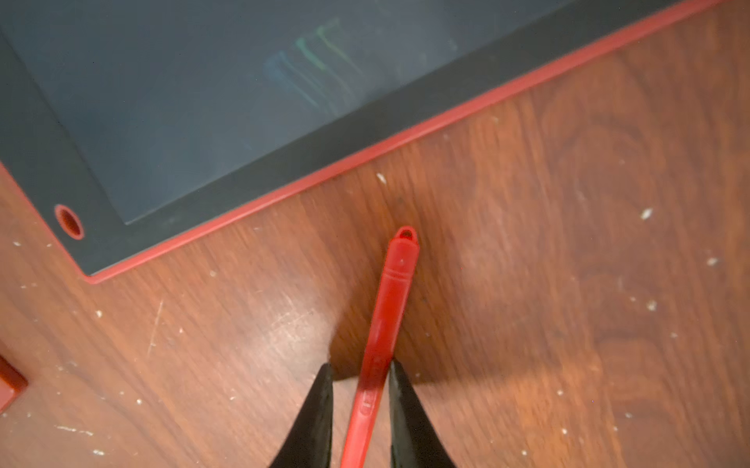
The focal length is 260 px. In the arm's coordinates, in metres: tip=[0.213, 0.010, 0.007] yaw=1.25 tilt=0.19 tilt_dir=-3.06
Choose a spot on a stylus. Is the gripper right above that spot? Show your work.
Stylus: at (395, 282)
Spot straight below the gripper: (367, 381)
Offset right in the image ≈ 0.009 m
Offset up in the image ≈ 0.041 m
Image right, in the arm's axes = (cos(yaw), sin(yaw)) = (cos(1.25), sin(1.25)) = (0.315, 0.949)
Image up, in the arm's axes = (-sin(yaw), cos(yaw)) = (-0.949, 0.315)
Move = offset right × image right + offset up × image up = 0.009 × (0.315, 0.949) + 0.041 × (-0.949, 0.315) = (-0.036, 0.021) m
Target = tip + move = (0.213, 0.010) + (-0.036, 0.021) = (0.177, 0.031) m
Length of the move = √((-0.036)² + 0.021²) = 0.042 m
Lined up (within 0.02 m)? 0.042 ≥ 0.02, so no
